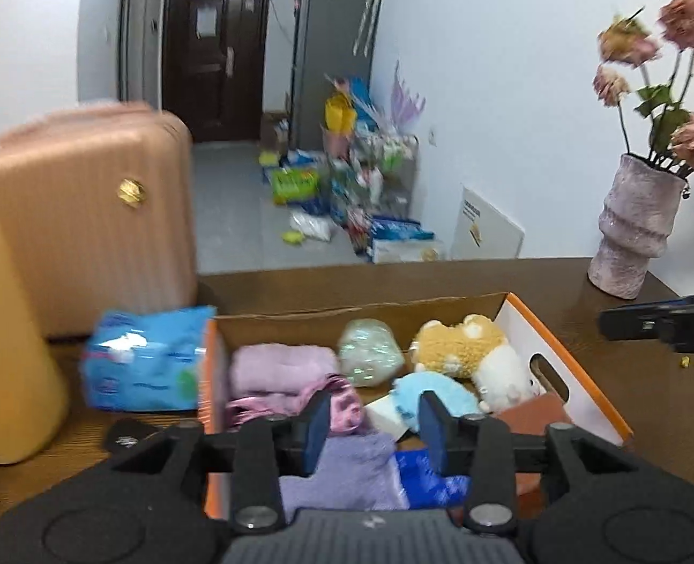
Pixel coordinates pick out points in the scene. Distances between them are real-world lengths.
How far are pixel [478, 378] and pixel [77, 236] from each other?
43.0 cm.
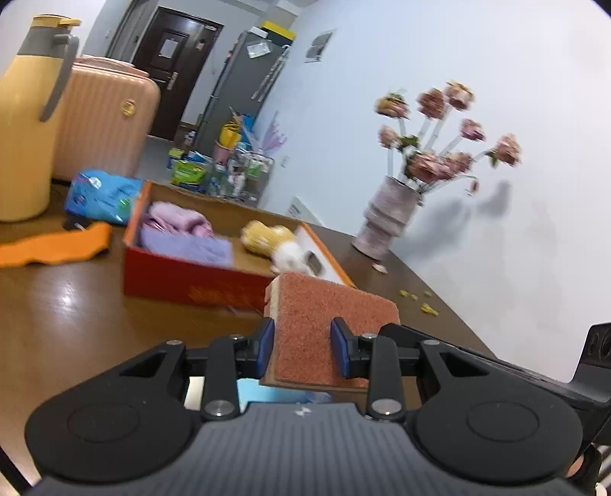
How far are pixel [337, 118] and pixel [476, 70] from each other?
89.7 cm.
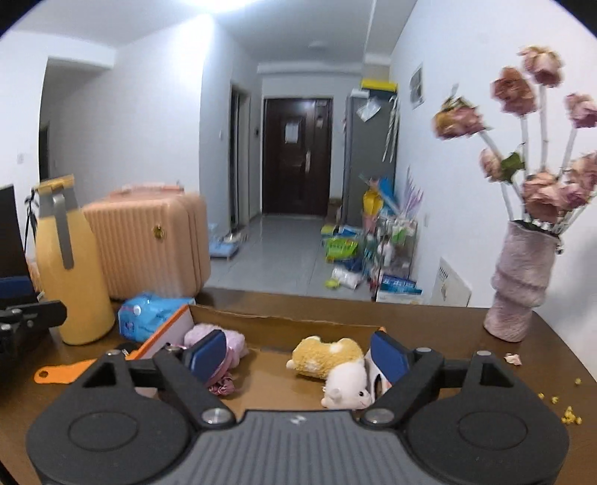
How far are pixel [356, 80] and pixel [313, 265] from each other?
331.9 cm.
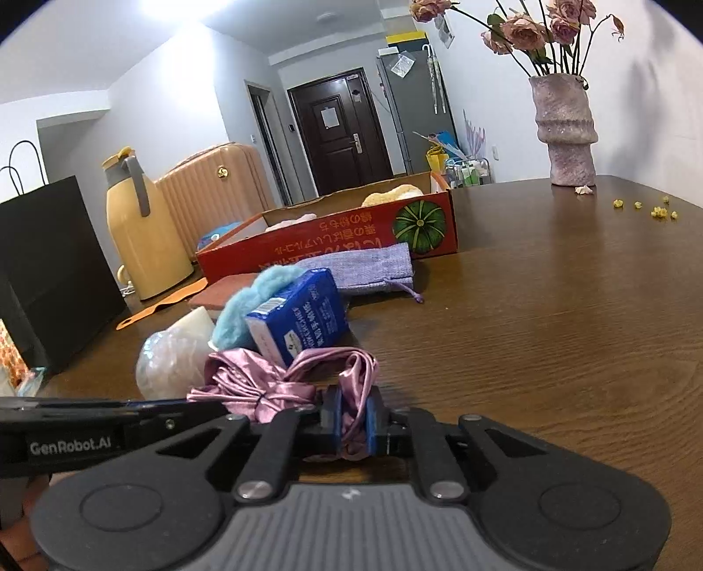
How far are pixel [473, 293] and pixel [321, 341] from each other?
13.1 cm.
